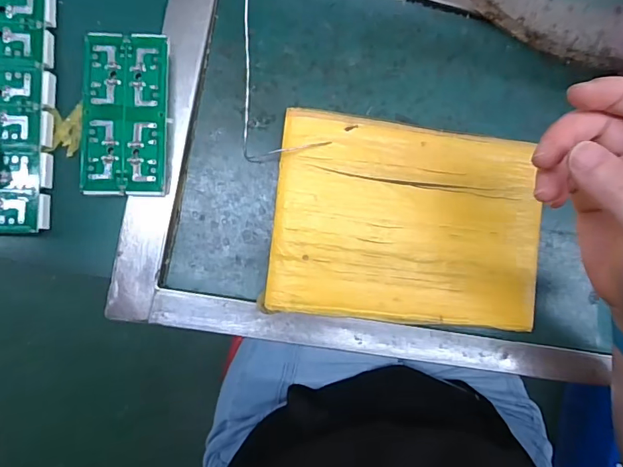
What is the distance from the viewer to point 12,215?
0.302m

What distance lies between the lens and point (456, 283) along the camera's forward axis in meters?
0.319

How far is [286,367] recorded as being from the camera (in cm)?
47.7

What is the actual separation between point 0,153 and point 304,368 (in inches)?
12.53

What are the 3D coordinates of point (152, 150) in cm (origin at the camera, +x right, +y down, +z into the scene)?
(-10.3, -5.5, 30.5)

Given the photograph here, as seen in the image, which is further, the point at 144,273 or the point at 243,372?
the point at 243,372

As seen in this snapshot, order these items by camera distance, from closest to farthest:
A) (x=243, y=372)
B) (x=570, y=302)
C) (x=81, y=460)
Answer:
(x=570, y=302), (x=243, y=372), (x=81, y=460)

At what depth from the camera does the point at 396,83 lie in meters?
0.335

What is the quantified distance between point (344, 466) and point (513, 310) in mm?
170

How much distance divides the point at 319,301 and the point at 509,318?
0.468 feet

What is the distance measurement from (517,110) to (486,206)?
0.084 meters

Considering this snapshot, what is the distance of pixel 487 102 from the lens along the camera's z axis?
13.37 inches

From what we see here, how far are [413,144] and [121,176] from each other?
19.8 cm

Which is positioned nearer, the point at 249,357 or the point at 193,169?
the point at 193,169

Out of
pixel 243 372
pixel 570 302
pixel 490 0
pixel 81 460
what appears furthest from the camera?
pixel 81 460

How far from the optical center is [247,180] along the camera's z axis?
329mm

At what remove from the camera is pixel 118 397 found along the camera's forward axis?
1095 mm

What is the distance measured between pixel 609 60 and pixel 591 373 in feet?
0.774

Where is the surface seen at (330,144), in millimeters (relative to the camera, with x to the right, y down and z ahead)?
(14, -63, 315)

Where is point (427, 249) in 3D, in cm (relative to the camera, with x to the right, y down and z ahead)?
(8.4, 1.2, 31.7)

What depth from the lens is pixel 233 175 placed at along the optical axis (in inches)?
12.90

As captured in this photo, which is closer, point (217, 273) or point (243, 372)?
point (217, 273)

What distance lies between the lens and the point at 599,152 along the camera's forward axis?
0.634 feet
